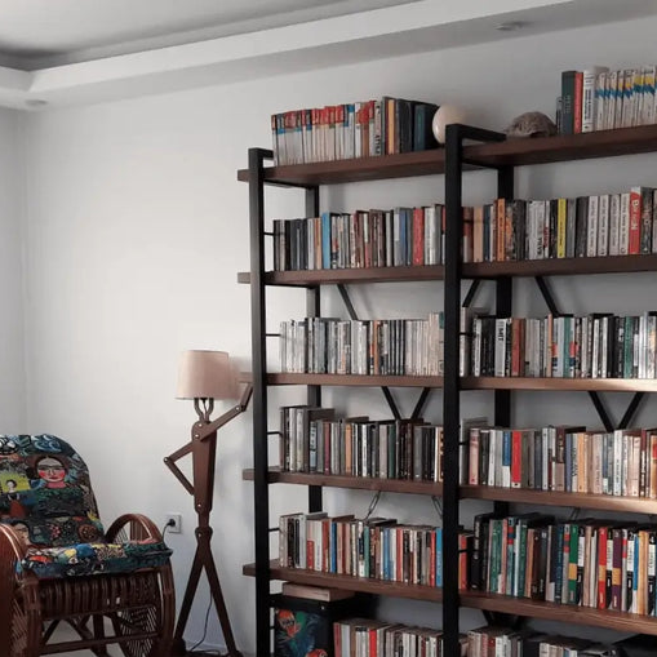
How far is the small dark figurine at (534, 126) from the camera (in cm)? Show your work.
Edges: (506, 129), (556, 125)
Physical size ≈ 16.9 cm
Size in pixels = √((556 - 506)² + (129 - 125)²) = 50 px
Focal length ≈ 1250 px
Distance = focal length · physical size / size in pixels = 1250 · 16.9 / 50 = 422.5 cm
